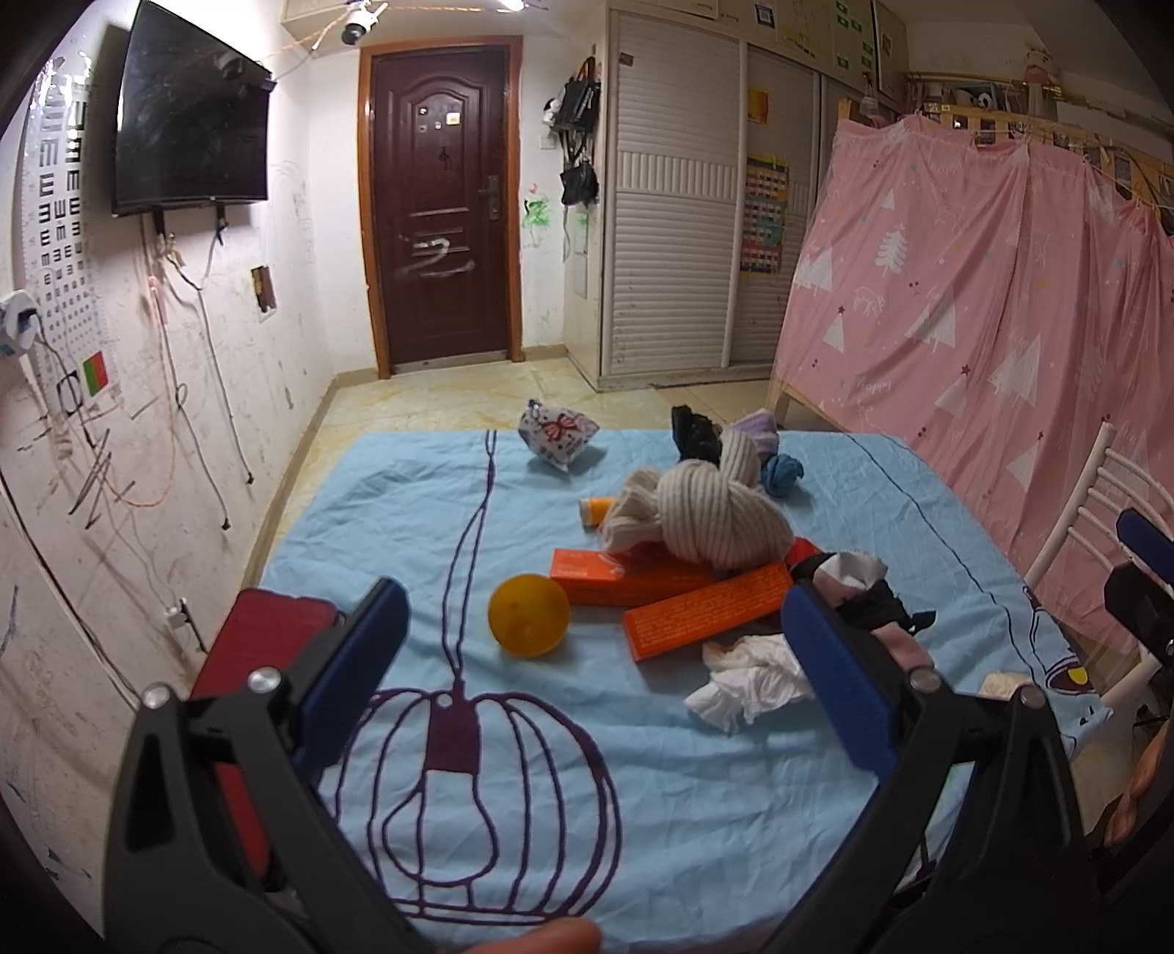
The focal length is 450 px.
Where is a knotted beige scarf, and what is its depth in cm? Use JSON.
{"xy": [704, 514], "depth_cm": 22.0}
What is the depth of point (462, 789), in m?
0.150
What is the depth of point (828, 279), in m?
1.565
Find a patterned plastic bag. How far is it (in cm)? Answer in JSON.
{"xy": [555, 436], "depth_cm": 35.6}
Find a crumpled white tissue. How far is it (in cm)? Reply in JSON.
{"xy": [748, 678], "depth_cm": 18.0}
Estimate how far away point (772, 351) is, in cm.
260.9
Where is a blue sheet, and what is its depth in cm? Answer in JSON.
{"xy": [412, 514], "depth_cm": 31.0}
